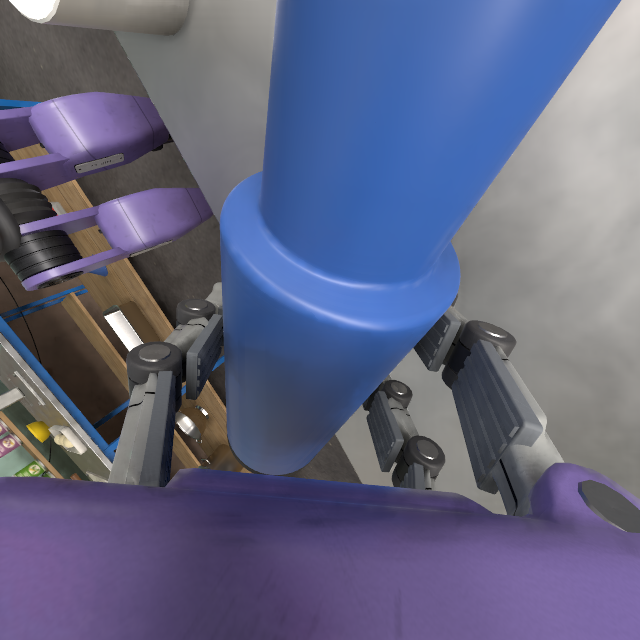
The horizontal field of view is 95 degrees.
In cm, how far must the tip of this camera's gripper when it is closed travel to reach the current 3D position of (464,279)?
10.4

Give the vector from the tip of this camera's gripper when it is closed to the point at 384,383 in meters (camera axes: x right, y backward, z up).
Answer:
(0.039, -0.002, -0.027)

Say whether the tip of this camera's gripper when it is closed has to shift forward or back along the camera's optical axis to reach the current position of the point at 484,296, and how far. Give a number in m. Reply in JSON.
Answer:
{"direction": "forward", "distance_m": 0.032}

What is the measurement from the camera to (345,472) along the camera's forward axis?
199.1 centimetres

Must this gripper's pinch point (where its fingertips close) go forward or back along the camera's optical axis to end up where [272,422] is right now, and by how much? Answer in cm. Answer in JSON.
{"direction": "back", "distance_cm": 2.2}

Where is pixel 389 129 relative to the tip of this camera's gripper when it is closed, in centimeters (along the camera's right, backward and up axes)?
(1.7, 10.1, 3.5)

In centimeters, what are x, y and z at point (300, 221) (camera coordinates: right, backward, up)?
(-0.4, -6.5, 2.2)

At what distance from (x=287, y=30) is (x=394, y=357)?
0.076 meters

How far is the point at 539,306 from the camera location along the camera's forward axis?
0.549 feet

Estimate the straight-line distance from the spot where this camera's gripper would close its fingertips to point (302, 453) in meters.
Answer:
0.071

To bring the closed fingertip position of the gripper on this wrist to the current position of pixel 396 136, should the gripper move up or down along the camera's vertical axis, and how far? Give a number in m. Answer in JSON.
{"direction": "up", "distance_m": 0.034}

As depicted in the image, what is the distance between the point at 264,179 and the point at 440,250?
0.153 ft

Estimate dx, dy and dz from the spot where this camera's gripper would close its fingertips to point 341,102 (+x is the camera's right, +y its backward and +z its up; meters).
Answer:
(0.009, 0.101, 0.039)

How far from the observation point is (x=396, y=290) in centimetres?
7.5

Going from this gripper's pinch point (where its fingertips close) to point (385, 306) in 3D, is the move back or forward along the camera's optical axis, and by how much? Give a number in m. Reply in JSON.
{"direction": "back", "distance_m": 0.075}

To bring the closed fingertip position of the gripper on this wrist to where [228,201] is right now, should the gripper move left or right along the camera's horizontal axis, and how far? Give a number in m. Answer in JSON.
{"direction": "left", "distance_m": 0.020}

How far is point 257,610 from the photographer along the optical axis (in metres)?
0.022

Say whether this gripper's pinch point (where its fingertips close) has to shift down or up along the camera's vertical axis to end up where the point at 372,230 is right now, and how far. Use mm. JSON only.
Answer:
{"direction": "up", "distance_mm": 23}

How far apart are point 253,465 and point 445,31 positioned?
0.705 feet

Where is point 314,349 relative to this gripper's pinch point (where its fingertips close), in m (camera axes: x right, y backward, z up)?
(0.005, 0.070, -0.003)
